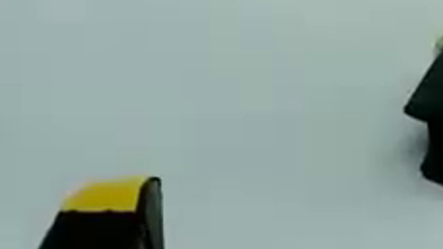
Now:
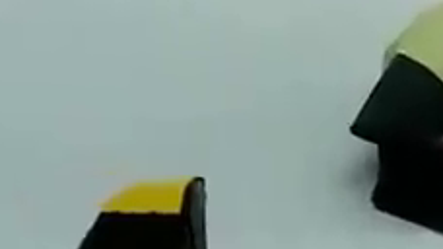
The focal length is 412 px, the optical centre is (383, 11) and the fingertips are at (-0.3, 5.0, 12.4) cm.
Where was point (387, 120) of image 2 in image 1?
[436, 102]
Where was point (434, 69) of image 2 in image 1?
out of view
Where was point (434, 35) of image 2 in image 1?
out of view
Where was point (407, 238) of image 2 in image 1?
out of view
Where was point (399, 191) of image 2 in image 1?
out of view
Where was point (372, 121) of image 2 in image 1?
[423, 103]
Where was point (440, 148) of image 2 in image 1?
out of view
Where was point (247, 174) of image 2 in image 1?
[296, 157]
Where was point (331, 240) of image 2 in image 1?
[382, 204]
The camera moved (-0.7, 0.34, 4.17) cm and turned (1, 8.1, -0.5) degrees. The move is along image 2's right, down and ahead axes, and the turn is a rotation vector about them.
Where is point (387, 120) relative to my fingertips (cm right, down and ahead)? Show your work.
Match in image 1: (436, 102)
Lens distortion: small
With the camera's turn undone = (436, 102) rotated by (-1, -8.1, 0.5) degrees = (377, 109)
Shift in y = 109 - 120 = -11 px
Pixels from centre = 109 - 11 = 98 px
Depth = (focal length × move down - pixels from centre × move ahead) / shift = (412 × 0.34 - 98 × 4.17) / (-11) = (140.08 - 408.66) / (-11) = -268.58 / (-11) = 24.4 cm
Right of the camera ≈ 0.2 cm
Down from the camera ≈ 6.7 cm
From the fingertips = (right, down, depth) - fingertips = (0.2, 6.7, 24.4) - (-0.3, 5.0, 12.4) = (0.5, 1.7, 12.0) cm
Is that point where the fingertips would close? no
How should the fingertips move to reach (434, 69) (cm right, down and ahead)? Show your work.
Match in image 1: out of view, so can't triangulate
Estimated depth ≈ 25.7 cm
Right of the camera = (x - centre x) × depth / focal length = (434 - 383) × 25.7 / 412 = 3.2 cm
Down from the camera = (y - centre y) × depth / focal length = (69 - 11) × 25.7 / 412 = 3.6 cm
From the fingertips = (right, down, depth) - fingertips = (3.2, 3.6, 25.7) - (-0.3, 5.0, 12.4) = (3.5, -1.4, 13.3) cm
Is that point where the fingertips would close? no
